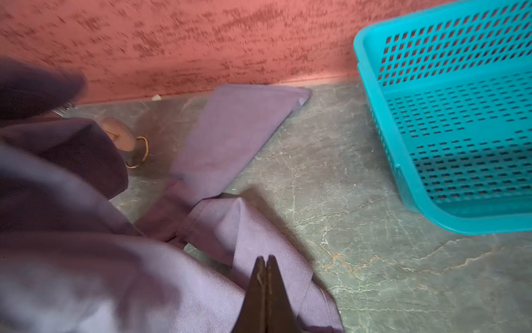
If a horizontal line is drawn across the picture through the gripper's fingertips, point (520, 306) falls below it.
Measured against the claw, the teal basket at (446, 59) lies right.
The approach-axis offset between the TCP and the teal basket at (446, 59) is 10.3 in.
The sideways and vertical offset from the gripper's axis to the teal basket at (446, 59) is 11.3 in right and 3.5 in up.
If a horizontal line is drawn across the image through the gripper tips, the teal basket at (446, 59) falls above it.
